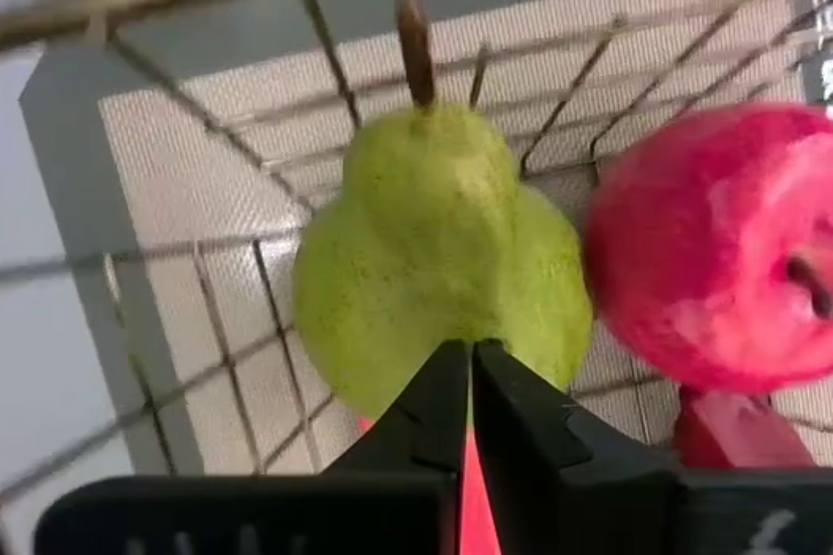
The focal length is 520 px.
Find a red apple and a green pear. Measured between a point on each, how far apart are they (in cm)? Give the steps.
Red apple: at (748, 245), depth ≈ 11.7 cm
Green pear: at (435, 277), depth ≈ 11.5 cm
Difference in the image plane ≈ 7.2 cm
Depth difference = 11.7 - 11.5 = 0.2 cm
Total distance = sqrt(difference in the image plane^2 + depth difference^2) = sqrt(7.2^2 + 0.2^2) = 7.2 cm
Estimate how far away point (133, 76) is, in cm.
17.6
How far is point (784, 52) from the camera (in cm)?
18.6
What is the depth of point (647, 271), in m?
0.127
